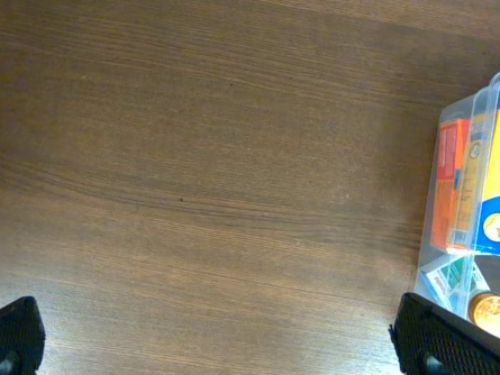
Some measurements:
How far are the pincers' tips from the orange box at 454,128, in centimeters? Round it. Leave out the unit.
42
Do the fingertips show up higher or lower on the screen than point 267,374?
higher
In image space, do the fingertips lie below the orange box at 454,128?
yes
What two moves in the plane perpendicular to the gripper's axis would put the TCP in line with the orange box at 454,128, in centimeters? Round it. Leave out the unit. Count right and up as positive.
26, -5
